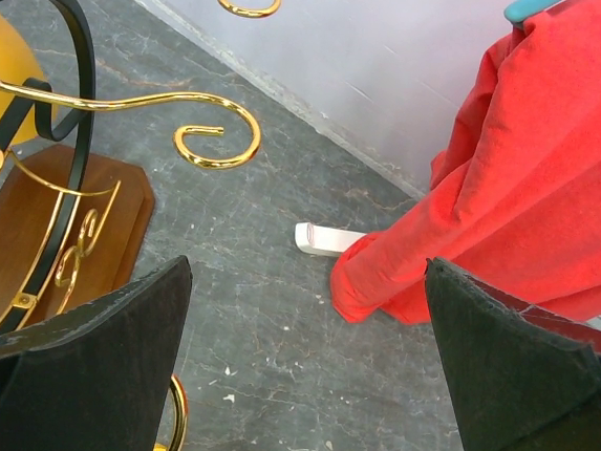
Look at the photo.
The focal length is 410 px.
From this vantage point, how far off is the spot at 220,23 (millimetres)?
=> 532 millimetres
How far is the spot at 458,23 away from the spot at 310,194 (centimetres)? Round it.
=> 25 centimetres
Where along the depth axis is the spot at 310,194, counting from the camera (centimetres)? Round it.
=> 53 centimetres
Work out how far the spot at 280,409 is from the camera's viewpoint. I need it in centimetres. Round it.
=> 41 centimetres
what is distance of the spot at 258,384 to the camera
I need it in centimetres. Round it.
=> 41 centimetres
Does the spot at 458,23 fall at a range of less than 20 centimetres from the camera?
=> nope
